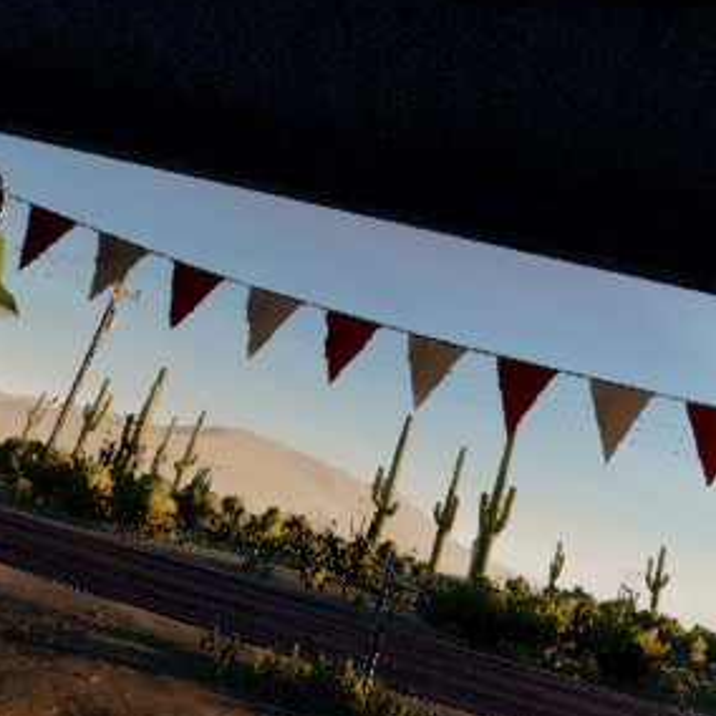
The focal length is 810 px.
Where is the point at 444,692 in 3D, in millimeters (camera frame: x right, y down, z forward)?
(1386, 4854, 12712)

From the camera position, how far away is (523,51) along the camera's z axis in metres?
3.32

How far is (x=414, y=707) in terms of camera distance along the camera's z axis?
11.3 m

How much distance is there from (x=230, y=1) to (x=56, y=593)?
428 inches

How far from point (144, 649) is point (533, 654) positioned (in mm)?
13047

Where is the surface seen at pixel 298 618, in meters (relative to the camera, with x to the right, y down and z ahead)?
(-1.02, 4.90, 16.64)

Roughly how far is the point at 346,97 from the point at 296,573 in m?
25.6

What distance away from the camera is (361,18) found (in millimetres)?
3475

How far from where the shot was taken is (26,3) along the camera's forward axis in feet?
14.2

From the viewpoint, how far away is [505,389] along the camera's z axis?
4.28 m

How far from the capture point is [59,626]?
10499 millimetres

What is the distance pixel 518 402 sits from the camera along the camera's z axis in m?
4.25

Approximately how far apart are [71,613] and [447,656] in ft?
28.0

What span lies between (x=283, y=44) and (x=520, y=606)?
20781 mm

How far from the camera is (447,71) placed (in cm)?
366

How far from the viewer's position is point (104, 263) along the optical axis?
4.95 m

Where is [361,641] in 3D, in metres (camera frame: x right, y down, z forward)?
(0.19, 5.12, 15.88)
